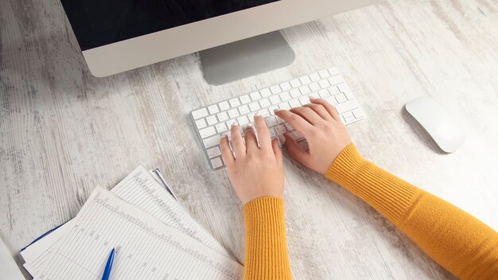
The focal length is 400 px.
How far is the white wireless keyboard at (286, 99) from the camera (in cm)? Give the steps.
Edge pixels: (200, 141), (351, 91)
Real size ≈ 28.4 cm
Apparent size = √((351 - 200)² + (141 - 91)²) = 159 px
Distance from the camera = focal length × real size / apparent size = 400 × 28.4 / 159 = 71.4 cm
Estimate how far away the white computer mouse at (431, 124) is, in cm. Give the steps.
Edge pixels: (415, 98), (459, 148)
Real size ≈ 12.0 cm
Apparent size = √((459 - 415)² + (148 - 98)²) = 67 px
Distance from the camera = focal length × real size / apparent size = 400 × 12.0 / 67 = 71.6 cm
